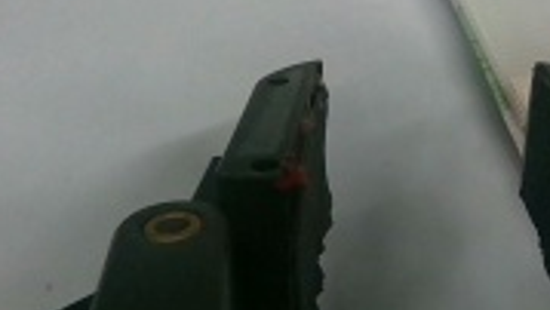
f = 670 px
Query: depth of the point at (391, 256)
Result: about 13.0cm
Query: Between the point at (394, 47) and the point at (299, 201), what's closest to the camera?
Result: the point at (299, 201)
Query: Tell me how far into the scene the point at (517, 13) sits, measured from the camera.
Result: about 14.5cm
